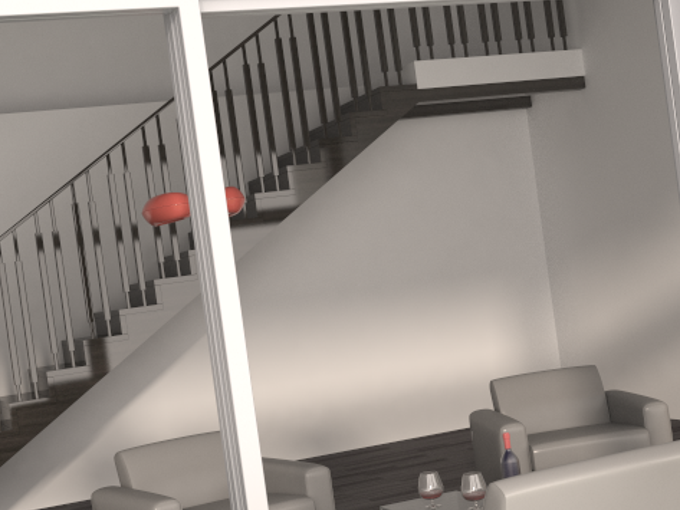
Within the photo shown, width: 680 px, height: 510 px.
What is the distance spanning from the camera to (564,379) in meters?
7.46

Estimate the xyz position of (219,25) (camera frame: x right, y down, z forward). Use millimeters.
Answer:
(-1073, -2043, 11394)

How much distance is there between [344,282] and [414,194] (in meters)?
0.99

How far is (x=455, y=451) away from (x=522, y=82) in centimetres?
298

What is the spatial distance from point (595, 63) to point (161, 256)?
12.5 feet

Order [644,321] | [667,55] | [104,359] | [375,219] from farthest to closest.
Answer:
[375,219] → [644,321] → [104,359] → [667,55]

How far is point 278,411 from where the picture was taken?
1031 centimetres

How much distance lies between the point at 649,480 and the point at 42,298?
6.40 meters

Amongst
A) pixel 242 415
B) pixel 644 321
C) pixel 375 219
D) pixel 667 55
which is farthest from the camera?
pixel 375 219

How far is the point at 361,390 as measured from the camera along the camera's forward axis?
10580 mm

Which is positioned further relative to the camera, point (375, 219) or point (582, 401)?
point (375, 219)

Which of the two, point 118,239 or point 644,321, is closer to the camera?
point 118,239

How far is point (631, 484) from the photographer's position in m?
4.21

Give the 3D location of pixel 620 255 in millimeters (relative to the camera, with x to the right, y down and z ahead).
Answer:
(2245, 1, 10194)

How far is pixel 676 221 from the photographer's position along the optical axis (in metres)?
9.45

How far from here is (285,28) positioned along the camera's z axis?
11.6 metres

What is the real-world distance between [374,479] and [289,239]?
2410mm

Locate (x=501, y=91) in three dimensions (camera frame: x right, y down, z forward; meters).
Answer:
(1.27, -1.29, 10.10)

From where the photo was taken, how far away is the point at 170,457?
21.2 ft

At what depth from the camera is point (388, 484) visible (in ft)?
28.0

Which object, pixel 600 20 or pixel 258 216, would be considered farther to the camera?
pixel 600 20

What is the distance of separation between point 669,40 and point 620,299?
6.57 meters

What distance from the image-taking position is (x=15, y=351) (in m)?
8.64
